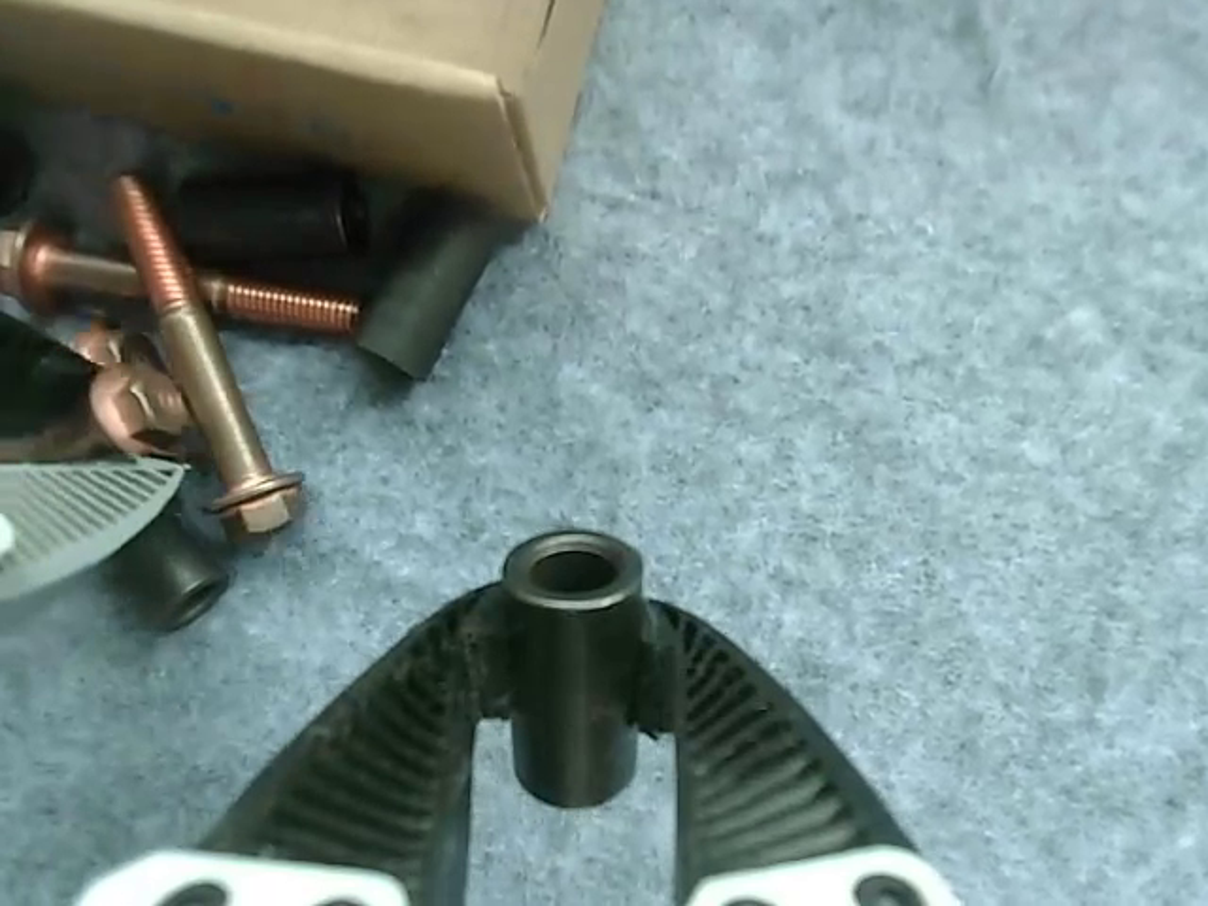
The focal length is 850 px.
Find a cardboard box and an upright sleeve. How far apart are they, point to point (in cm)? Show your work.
Cardboard box: at (380, 85), depth ~ 13.6 cm
Upright sleeve: at (570, 708), depth ~ 11.4 cm
Gap in the image plane ~ 9.8 cm
Depth gap = 13.6 - 11.4 = 2.2 cm
Total distance = sqrt(gap in the image plane**2 + depth gap**2) = sqrt(9.8**2 + 2.2**2) = 10.0 cm
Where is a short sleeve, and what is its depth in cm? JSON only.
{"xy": [180, 584], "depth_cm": 16.7}
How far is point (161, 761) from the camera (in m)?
0.178
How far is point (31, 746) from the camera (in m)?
0.178
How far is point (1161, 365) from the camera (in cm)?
18.0
